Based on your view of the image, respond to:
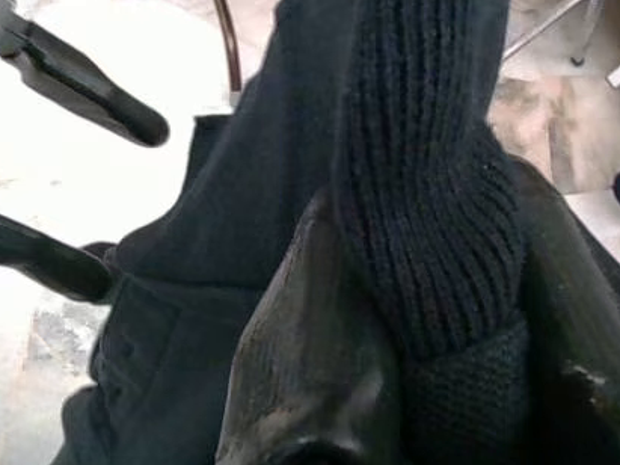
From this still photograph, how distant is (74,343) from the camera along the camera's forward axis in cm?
85.9

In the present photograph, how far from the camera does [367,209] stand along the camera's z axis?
0.060 m

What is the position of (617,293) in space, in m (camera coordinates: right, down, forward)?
(0.032, 0.006, 0.061)

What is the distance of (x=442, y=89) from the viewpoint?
2.26 inches

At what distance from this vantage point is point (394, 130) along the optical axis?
58 mm

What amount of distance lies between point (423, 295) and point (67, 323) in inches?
34.87

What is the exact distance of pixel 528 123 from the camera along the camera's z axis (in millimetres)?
1264

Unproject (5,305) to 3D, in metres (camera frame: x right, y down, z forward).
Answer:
(-0.409, 0.098, 0.856)

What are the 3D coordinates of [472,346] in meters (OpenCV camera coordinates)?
(0.015, 0.011, 0.057)

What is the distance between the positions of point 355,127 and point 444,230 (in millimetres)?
13

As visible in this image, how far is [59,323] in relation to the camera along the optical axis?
86.4 cm

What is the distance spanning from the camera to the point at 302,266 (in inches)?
2.48

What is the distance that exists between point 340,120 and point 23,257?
0.183 m

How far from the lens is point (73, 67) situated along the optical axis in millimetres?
217

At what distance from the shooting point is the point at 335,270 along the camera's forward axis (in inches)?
2.42
